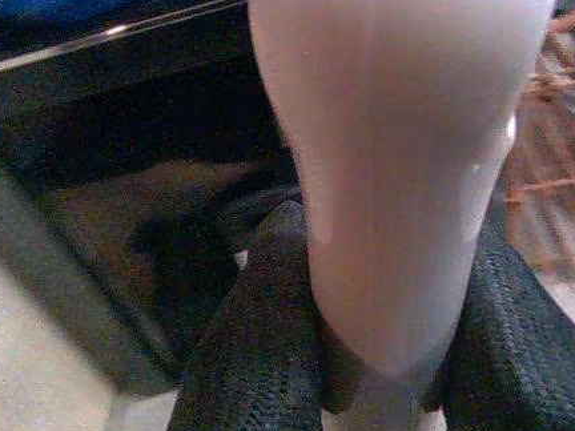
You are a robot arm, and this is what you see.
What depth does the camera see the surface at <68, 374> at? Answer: 37.8 in
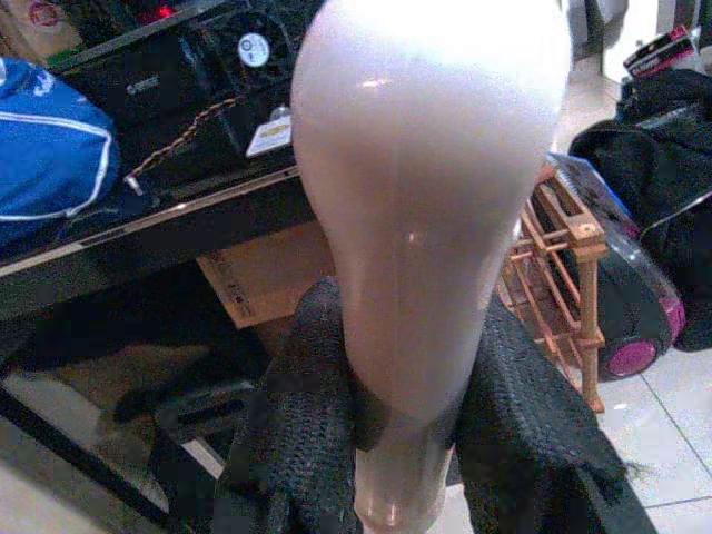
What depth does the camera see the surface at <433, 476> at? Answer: 3.4 in
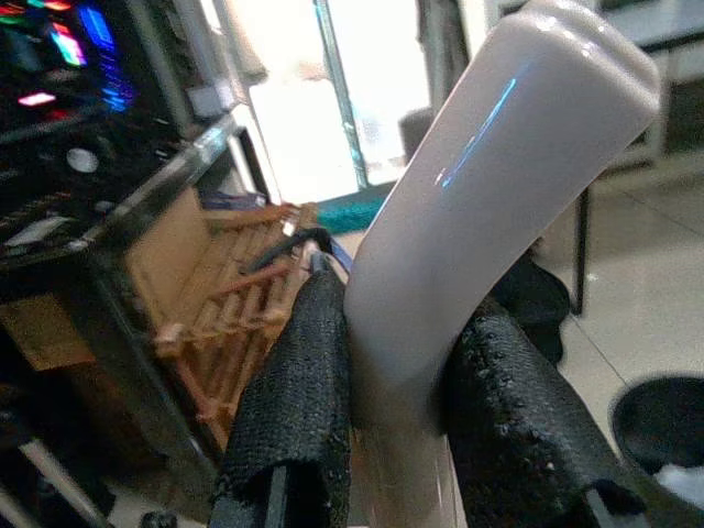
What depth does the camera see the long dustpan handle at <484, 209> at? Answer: 2.6 in
